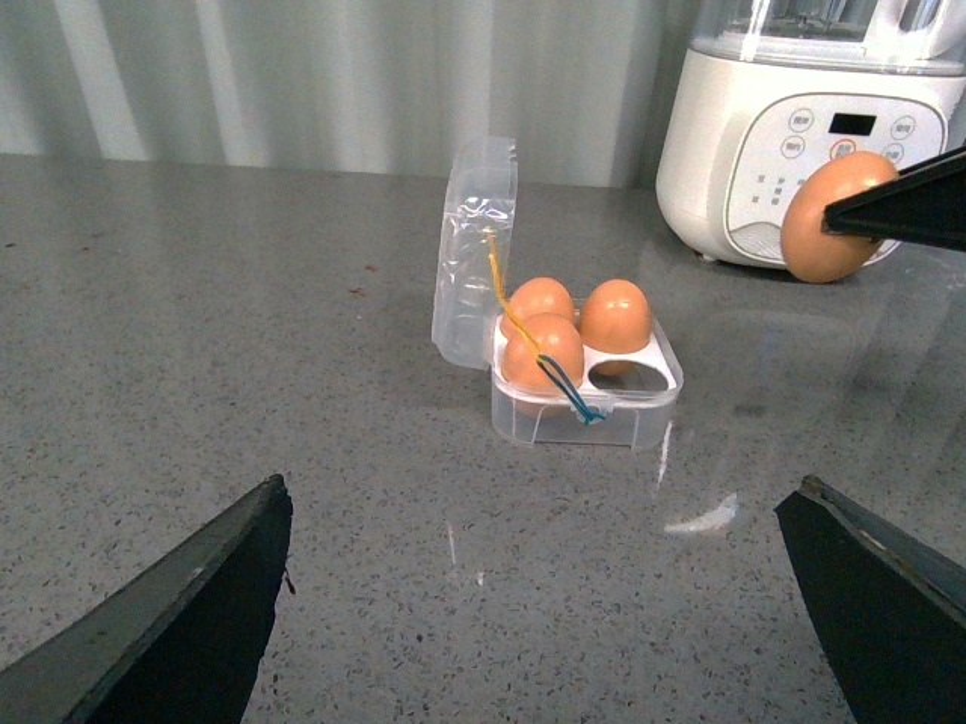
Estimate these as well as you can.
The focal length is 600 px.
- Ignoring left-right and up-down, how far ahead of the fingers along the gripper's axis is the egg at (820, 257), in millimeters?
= 156
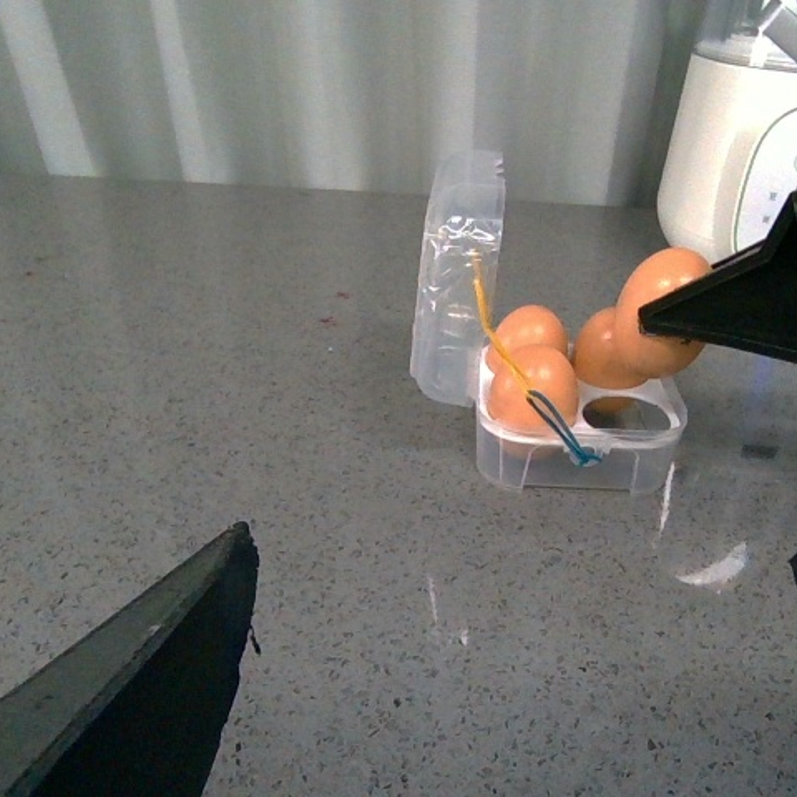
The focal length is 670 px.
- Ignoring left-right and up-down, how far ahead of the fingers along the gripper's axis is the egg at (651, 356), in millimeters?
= 186
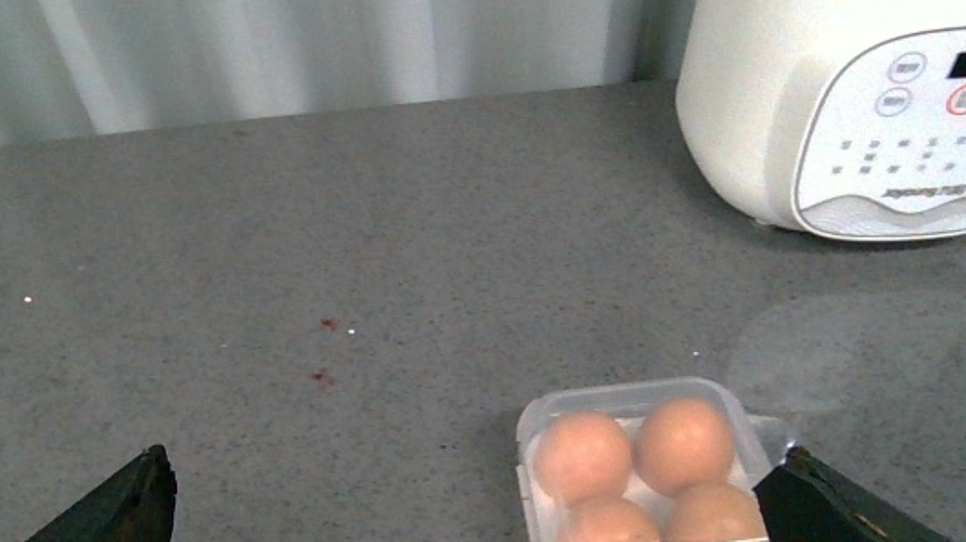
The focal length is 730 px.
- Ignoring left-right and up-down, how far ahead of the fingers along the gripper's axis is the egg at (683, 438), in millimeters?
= 167
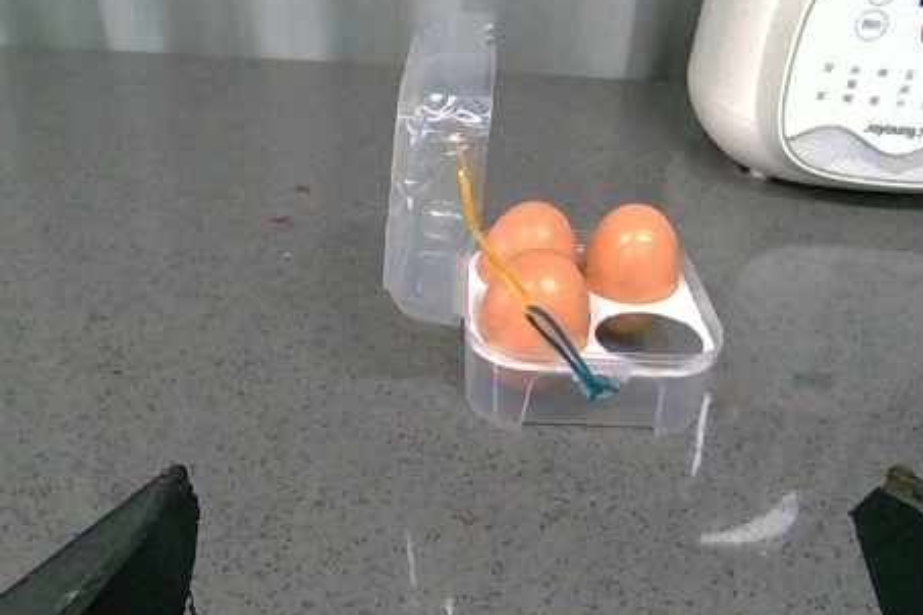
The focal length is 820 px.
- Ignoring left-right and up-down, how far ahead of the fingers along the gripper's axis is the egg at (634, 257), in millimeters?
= 223
